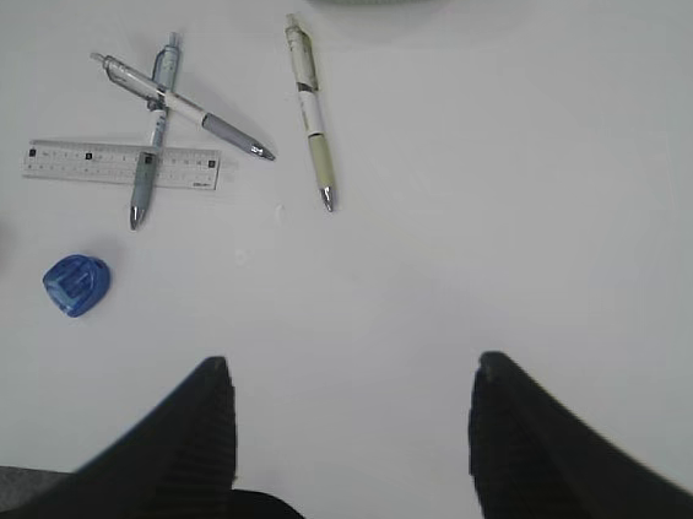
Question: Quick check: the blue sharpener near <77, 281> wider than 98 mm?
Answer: Nope.

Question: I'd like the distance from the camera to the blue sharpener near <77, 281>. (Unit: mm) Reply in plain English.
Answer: The blue sharpener near <77, 281> sits about 425 mm away.

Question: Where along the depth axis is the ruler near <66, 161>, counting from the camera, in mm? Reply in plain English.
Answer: Close to 455 mm.

